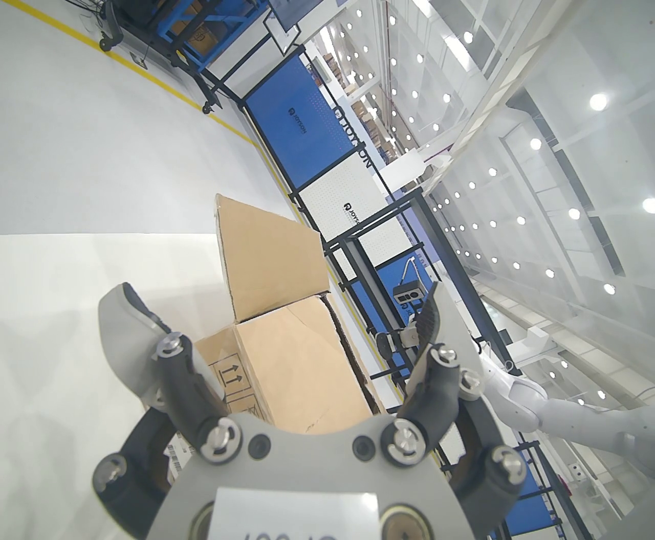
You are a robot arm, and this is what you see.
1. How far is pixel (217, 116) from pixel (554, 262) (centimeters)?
721.6 centimeters
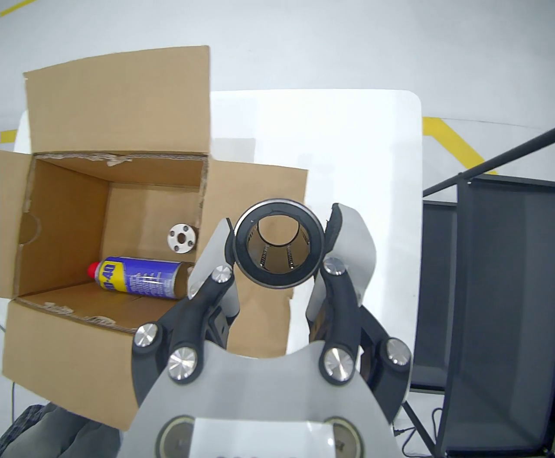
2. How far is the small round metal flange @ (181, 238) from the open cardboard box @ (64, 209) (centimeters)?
21.2 centimeters
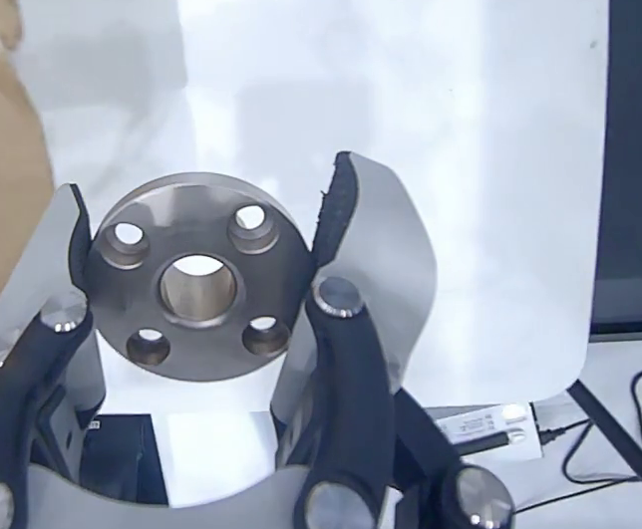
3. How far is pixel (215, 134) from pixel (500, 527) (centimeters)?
22.8 centimeters
